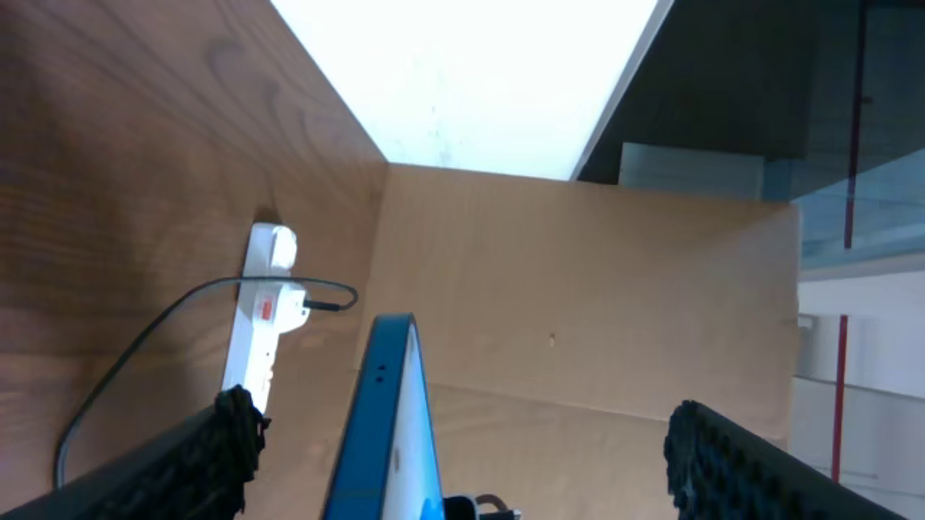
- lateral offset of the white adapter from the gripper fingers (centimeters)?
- 18.8 cm to the left
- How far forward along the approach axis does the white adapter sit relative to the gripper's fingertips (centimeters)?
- roughly 31.0 cm
